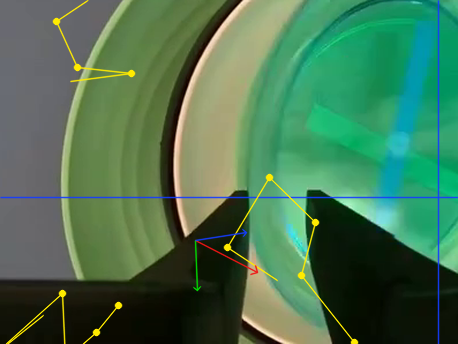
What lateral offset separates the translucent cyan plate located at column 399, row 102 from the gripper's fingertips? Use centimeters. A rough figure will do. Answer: right: 7
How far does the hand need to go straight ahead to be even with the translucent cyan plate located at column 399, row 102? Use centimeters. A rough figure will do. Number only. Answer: 9
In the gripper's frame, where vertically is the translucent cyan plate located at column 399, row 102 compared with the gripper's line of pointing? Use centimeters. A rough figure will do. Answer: up: 1
